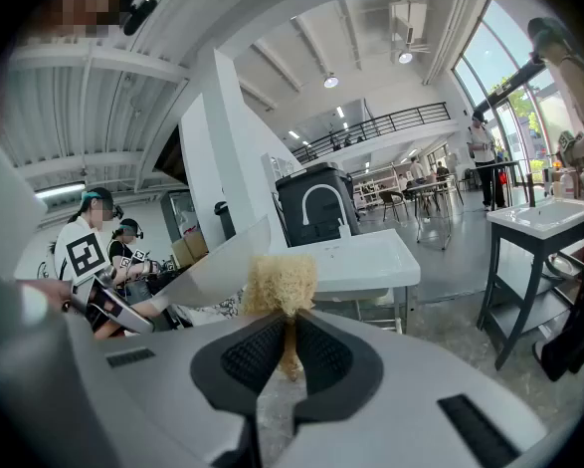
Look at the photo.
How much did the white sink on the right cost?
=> Can't tell from the photo.
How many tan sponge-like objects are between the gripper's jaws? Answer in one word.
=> One
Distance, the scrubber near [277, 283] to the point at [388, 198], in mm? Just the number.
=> 3639
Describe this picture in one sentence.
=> A black-jawed gripper holds a tan, sponge-like object in a bright, high-ceilinged room with white sinks, tables and several people in the background.
